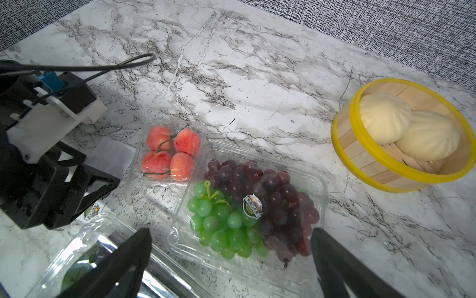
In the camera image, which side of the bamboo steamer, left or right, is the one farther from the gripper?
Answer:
right
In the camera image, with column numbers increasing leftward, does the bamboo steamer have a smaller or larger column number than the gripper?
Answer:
smaller
